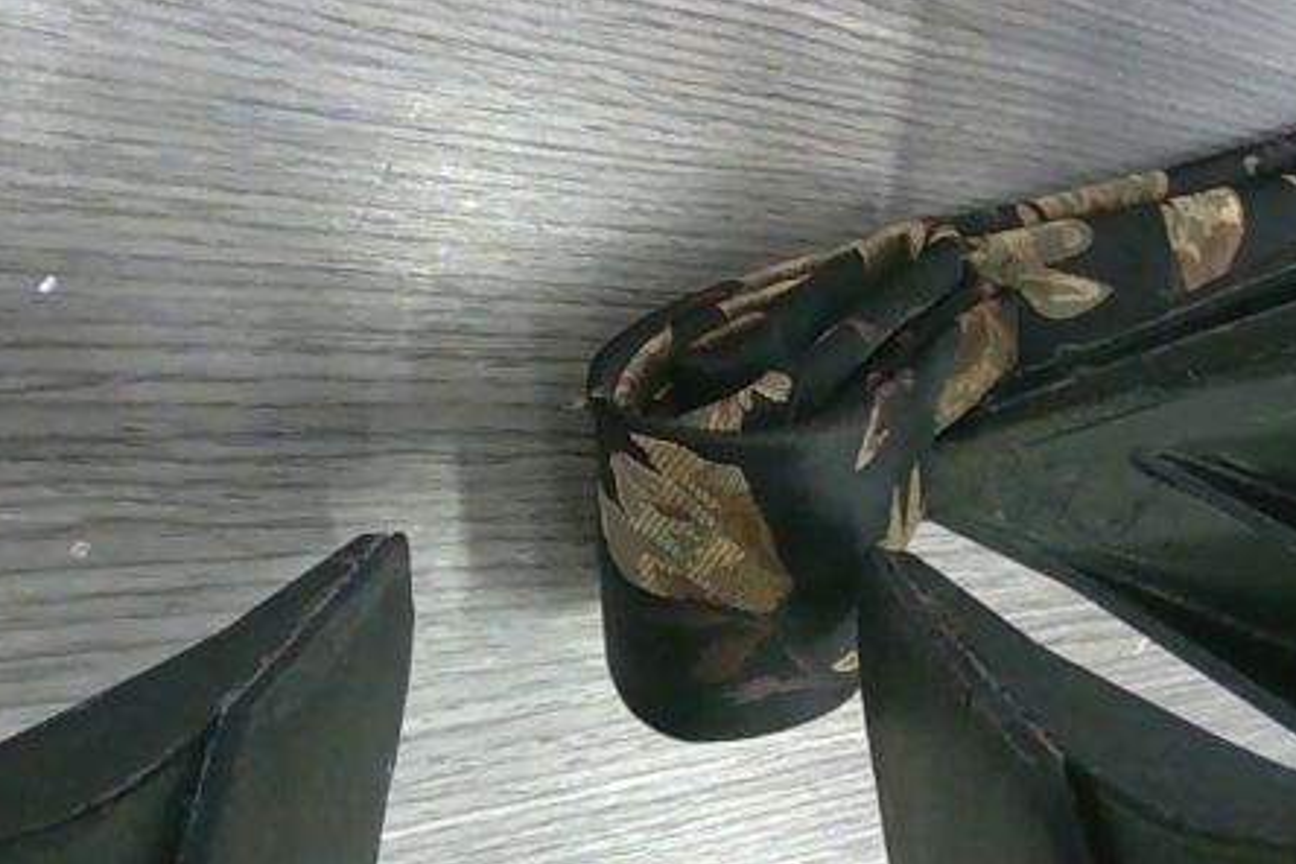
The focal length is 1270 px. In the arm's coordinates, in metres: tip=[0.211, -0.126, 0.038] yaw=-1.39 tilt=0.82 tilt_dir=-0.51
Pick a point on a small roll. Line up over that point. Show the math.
Small roll: at (745, 491)
Where the gripper would land: (630, 561)
Offset right in the picture: about 0.009 m
Offset up in the picture: about 0.010 m
Picture right, in the arm's axes = (cos(yaw), sin(yaw)) = (cos(-1.39), sin(-1.39)) = (0.180, -0.984)
Picture up, in the arm's axes = (-sin(yaw), cos(yaw)) = (0.984, 0.180)
Move = offset right * picture right + offset up * picture up = 0.009 * (0.180, -0.984) + 0.010 * (0.984, 0.180) = (0.011, -0.007) m
New position = tip + move = (0.211, -0.126) + (0.011, -0.007) = (0.222, -0.133) m
Length of the move = sqrt(0.011^2 + (-0.007)^2) = 0.013 m
Lined up already (within 0.02 m)? 0.013 < 0.02, so yes
